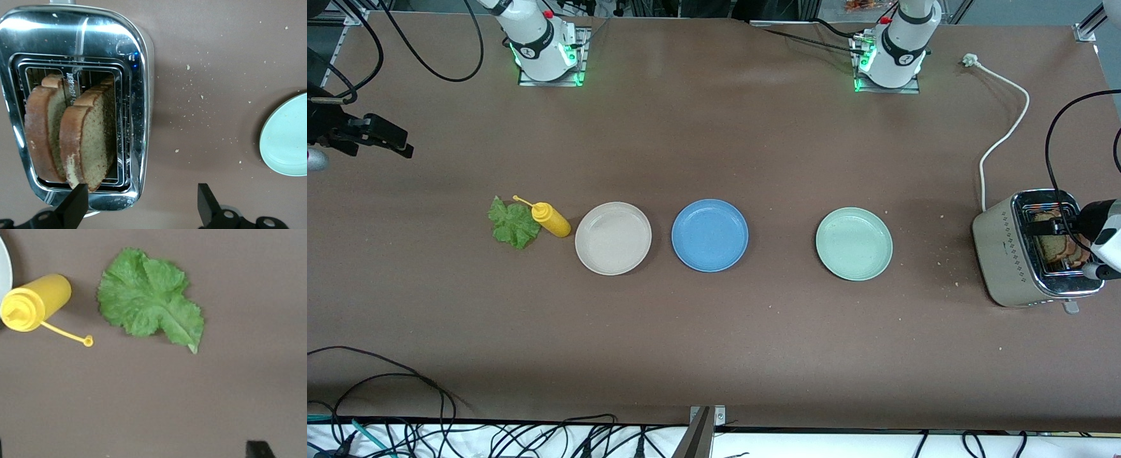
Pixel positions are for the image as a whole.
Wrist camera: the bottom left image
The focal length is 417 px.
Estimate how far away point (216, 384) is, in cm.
59.9
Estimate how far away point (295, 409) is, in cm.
60.4
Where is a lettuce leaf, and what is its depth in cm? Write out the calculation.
Location: (151, 300)
Endpoints: (100, 282), (201, 311)
Span in pixels = √((201 - 100)² + (311 - 282)²) = 105 px
True span ≈ 14.4 cm
Distance = focal length · true span / span in pixels = 417 · 14.4 / 105 = 57.2 cm
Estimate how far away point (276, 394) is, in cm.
60.0
